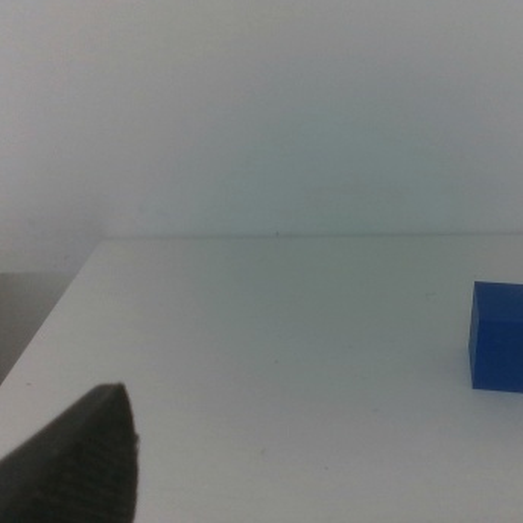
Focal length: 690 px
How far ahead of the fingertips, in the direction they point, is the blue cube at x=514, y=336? 26.4 centimeters
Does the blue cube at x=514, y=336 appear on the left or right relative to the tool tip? right
